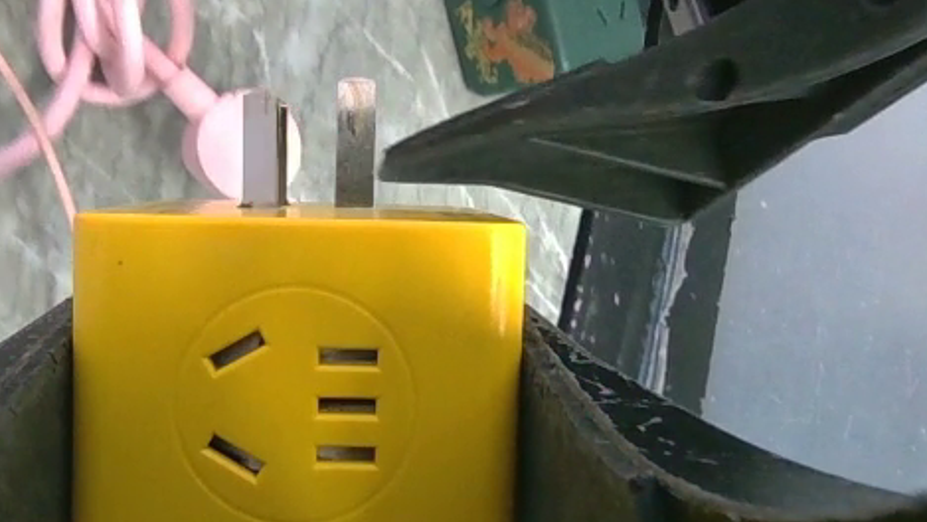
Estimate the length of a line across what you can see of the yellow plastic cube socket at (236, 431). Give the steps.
True size: about 5.6 cm
Endpoints: (74, 427), (515, 439)
Apparent size = sqrt((515 - 74)^2 + (439 - 427)^2) = 441 px
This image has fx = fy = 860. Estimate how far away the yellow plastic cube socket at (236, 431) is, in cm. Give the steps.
Depth = focal length * true size / apparent size = 860 * 5.6 / 441 = 10.9 cm
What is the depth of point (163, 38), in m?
0.296
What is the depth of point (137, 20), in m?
0.266
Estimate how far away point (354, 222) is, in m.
0.108
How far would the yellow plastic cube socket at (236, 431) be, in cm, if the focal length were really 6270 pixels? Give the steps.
Depth = focal length * true size / apparent size = 6270 * 5.6 / 441 = 79.6 cm
